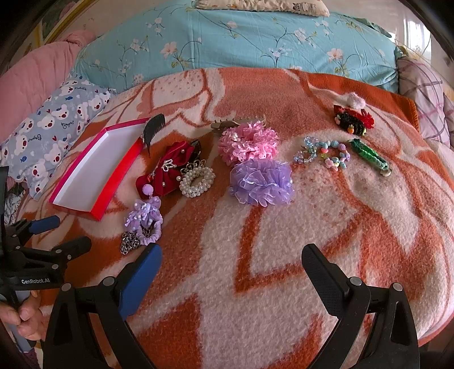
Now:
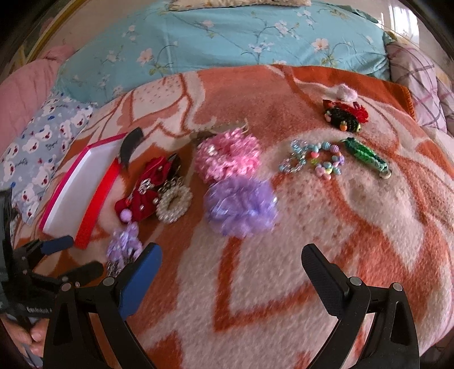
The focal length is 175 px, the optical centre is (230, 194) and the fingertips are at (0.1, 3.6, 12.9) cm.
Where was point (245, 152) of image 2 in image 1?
[266, 140]
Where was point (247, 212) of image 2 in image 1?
[270, 184]
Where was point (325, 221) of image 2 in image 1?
[333, 202]
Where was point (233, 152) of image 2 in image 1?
[255, 139]
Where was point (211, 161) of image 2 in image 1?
[236, 145]
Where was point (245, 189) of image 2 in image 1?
[268, 168]
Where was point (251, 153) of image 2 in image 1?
[272, 141]
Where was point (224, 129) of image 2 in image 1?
[246, 121]
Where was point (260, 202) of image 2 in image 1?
[281, 178]
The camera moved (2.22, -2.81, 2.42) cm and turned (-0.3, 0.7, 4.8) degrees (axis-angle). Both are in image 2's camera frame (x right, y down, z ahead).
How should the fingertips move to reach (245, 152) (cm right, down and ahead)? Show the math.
Same point in image 1: (266, 140)
Lens distortion: too large to triangulate
Depth by eye ≈ 20.3 cm
Right of the camera = (x - centre x) × depth / focal length = (245 - 230) × 20.3 / 175 = 1.7 cm
Down from the camera = (y - centre y) × depth / focal length = (152 - 194) × 20.3 / 175 = -4.9 cm
From the fingertips = (right, down, depth) - fingertips = (1.7, -4.9, 20.3) - (0.1, 3.6, 12.9) = (1.6, -8.5, 7.4) cm
Between the fingers? no
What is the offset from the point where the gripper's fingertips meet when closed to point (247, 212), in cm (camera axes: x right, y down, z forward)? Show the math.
Same point in image 1: (270, 184)
Lens distortion: small
Corrected for the turn = (270, 184) rotated by (0.3, -0.7, -4.8) degrees = (267, 180)
Disparity in y = 180 - 212 = -32 px
Pixels from centre = 180 - 194 = -14 px
Depth = (focal length × move down - pixels from centre × move ahead) / disparity = (175 × (-2.81) - (-14) × 2.42) / (-32) = (-491.75 - (-33.88)) / (-32) = -457.87 / (-32) = 14.3 cm
Right of the camera = (x - centre x) × depth / focal length = (247 - 230) × 14.3 / 175 = 1.4 cm
Down from the camera = (y - centre y) × depth / focal length = (212 - 194) × 14.3 / 175 = 1.5 cm
From the fingertips = (right, down, depth) - fingertips = (1.4, 1.5, 14.3) - (0.1, 3.6, 12.9) = (1.3, -2.1, 1.4) cm
Between the fingers? no
